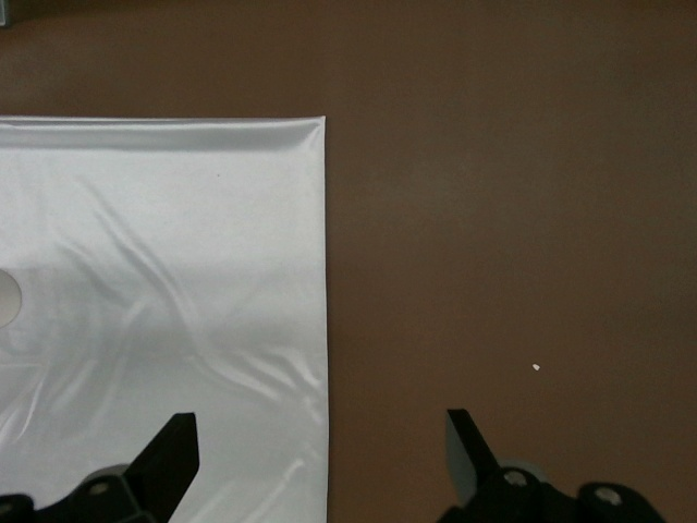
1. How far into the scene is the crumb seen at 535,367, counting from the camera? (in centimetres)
60.3 centimetres
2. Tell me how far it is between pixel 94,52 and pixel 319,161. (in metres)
0.341 metres
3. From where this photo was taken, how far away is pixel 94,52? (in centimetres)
56.9 centimetres
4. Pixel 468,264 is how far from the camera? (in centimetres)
59.1 centimetres
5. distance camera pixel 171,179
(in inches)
22.9 inches
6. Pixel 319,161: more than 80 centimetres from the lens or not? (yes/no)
no
